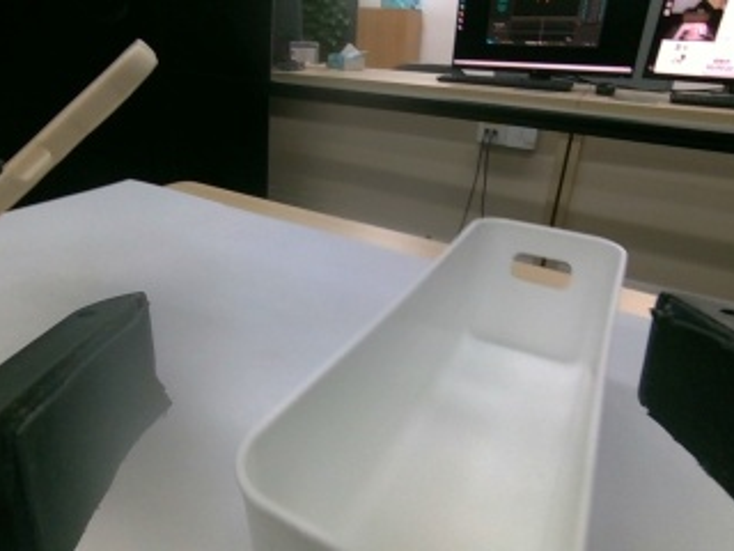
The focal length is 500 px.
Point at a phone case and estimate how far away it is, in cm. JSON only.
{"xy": [14, 173], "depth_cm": 21.5}
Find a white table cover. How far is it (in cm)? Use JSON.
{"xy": [212, 311], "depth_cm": 40.9}
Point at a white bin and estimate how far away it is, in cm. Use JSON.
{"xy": [464, 402], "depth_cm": 31.8}
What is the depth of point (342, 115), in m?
1.727
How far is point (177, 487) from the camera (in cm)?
25.3
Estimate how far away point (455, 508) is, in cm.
24.8
